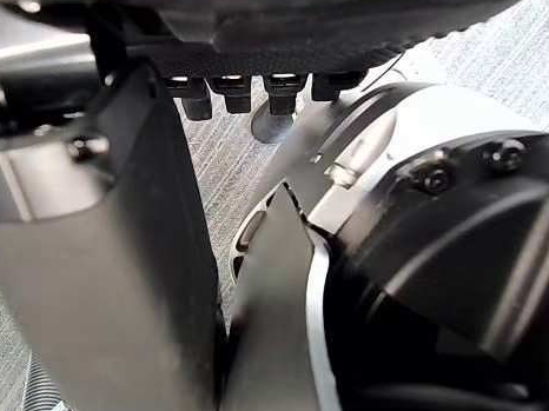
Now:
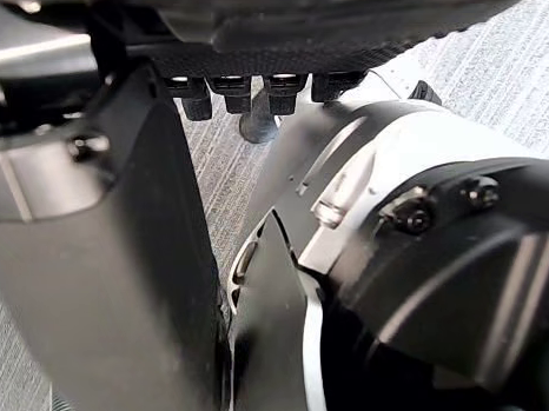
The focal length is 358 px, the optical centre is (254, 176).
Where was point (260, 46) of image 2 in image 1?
on the gripper
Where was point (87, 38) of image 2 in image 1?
on the gripper
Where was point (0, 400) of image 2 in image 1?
out of view
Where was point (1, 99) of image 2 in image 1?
on the gripper
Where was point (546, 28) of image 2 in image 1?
out of view
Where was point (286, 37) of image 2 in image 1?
on the gripper
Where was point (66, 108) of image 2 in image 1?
on the gripper
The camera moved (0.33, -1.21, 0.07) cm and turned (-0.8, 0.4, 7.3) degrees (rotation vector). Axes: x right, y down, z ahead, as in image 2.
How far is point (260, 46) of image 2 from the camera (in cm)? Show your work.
In image 1: it moves with the camera, so can't triangulate
Estimated depth ≈ 6.1 cm
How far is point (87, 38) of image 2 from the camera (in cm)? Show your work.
In image 1: it moves with the camera, so can't triangulate
Estimated depth ≈ 4.8 cm
